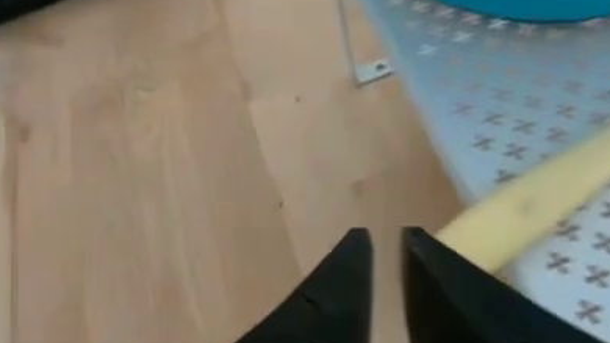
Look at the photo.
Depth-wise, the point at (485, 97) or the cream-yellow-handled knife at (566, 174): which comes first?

cream-yellow-handled knife at (566, 174)

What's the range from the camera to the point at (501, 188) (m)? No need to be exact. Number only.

0.16

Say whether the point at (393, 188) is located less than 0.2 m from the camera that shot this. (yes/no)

no

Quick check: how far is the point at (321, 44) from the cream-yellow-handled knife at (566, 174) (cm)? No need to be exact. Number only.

27

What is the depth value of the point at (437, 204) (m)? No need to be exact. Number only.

0.31

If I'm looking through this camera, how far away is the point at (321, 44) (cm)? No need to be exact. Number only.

39

